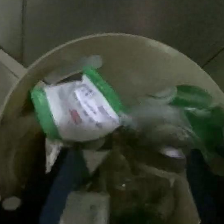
depth to point (142, 24) (centimeters) = 39
the round beige trash bin at (11, 115) distance from point (170, 65) (centimeters) = 15
point (152, 67) camera distance (centimeters) = 23
